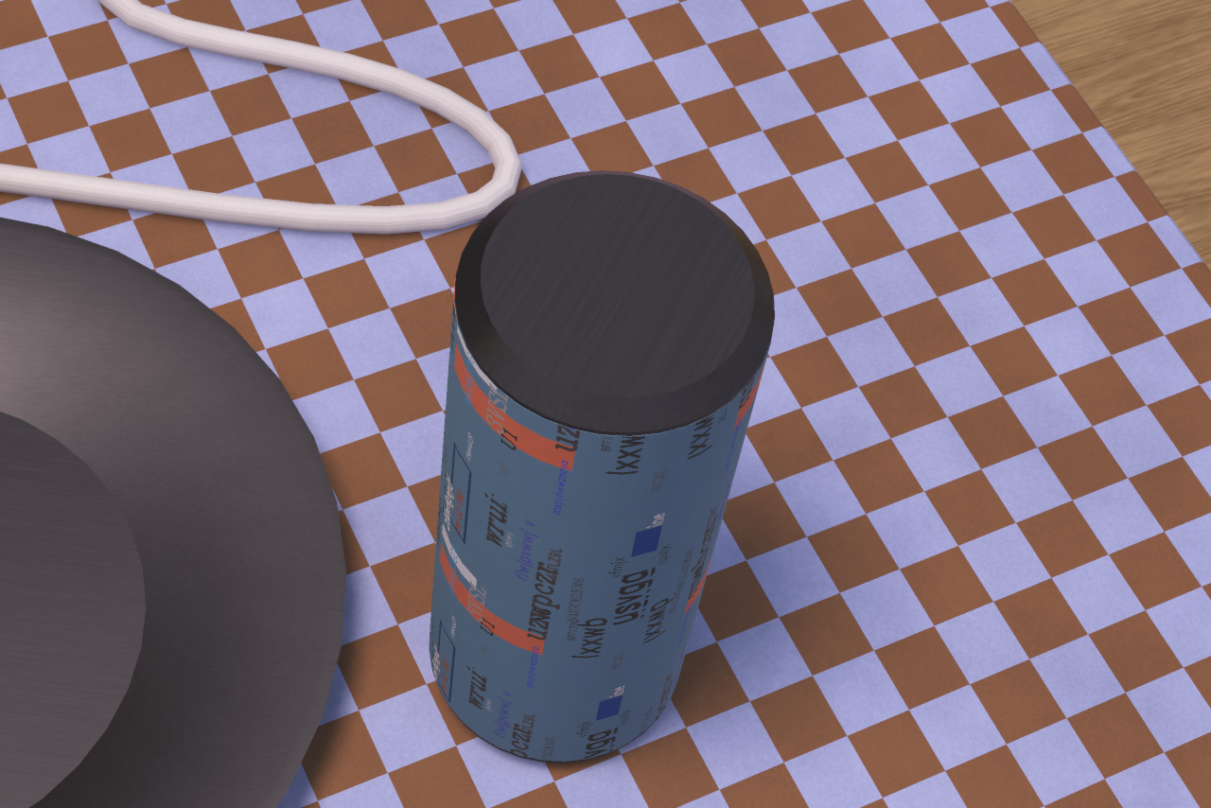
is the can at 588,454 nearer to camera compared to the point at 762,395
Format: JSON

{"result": true}

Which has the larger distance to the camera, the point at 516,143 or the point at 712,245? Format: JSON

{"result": "point at 516,143"}

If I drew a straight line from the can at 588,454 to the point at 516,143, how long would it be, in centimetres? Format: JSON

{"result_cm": 20.6}

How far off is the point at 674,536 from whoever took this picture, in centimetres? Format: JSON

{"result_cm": 40.0}

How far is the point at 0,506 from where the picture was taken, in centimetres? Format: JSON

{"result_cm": 48.9}

